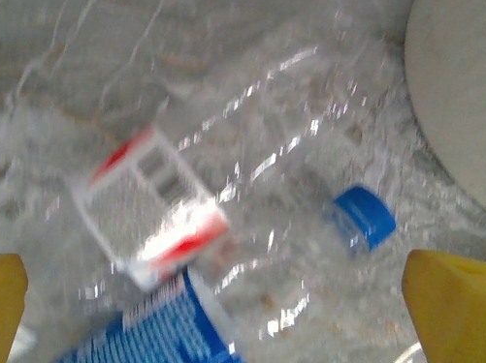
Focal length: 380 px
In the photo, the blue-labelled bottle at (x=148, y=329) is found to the left of the gripper.
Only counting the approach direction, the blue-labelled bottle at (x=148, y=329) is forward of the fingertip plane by 1.6 inches.
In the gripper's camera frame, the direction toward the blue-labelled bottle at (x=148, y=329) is down.
